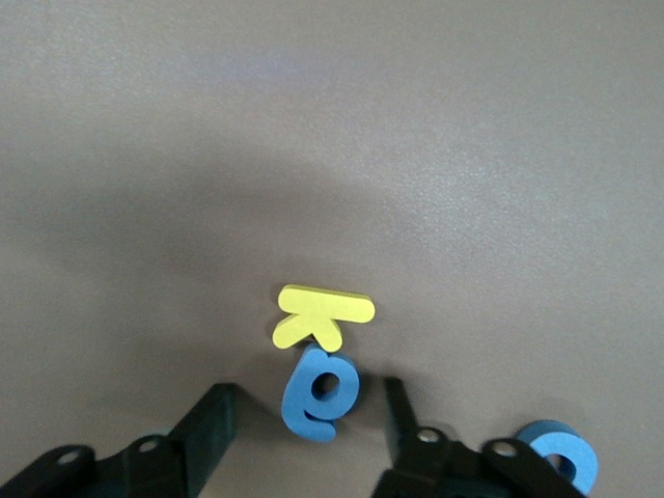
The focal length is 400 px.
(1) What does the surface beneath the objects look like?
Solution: plain, greyish-beige and slightly shiny
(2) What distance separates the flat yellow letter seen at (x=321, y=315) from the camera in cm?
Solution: 14.0 cm
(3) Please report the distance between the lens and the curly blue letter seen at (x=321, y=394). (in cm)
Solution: 14.9 cm
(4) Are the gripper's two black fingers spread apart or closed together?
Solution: spread apart
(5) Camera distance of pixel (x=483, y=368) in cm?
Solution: 15.2 cm
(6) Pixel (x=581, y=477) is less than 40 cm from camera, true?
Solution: Yep
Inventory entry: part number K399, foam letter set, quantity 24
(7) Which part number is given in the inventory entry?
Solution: K399
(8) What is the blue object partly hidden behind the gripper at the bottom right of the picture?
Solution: a curved blue piece, perhaps a letter
